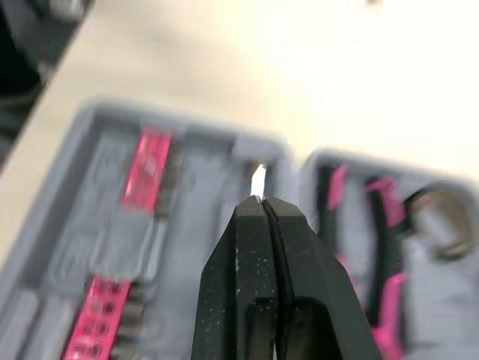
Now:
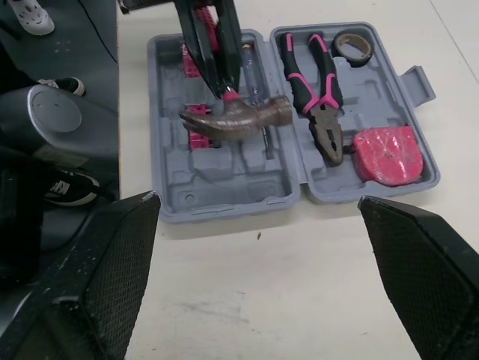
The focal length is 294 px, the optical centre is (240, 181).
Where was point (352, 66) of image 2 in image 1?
[433, 258]
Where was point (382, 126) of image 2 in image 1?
out of view
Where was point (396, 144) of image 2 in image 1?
out of view
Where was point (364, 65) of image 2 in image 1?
[455, 262]
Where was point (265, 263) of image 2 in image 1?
out of view
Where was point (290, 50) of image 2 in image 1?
[335, 205]
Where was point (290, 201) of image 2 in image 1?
out of view
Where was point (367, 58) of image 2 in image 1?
[466, 256]
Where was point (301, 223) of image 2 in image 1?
out of view
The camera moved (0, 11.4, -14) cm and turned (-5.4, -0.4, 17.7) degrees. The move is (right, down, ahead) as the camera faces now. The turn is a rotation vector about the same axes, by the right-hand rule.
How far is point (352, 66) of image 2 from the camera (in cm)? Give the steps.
In image 1: (433, 258)
Lens distortion: small
Without the rotation = (433, 258) rotated by (5.4, 0.4, -17.7) degrees = (444, 168)
Parallax in y = 168 - 66 = 102 px
Pixels from centre = 168 - 181 = -13 px
Depth = (focal length * move down - pixels from centre * move ahead) / parallax = (294 * 11.4 - (-13) * (-14)) / 102 = (3351.6 - 182) / 102 = 3169.6 / 102 = 31.1 cm
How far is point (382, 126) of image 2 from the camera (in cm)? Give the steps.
In image 1: out of view, so can't triangulate
Depth by eye ≈ 27.0 cm
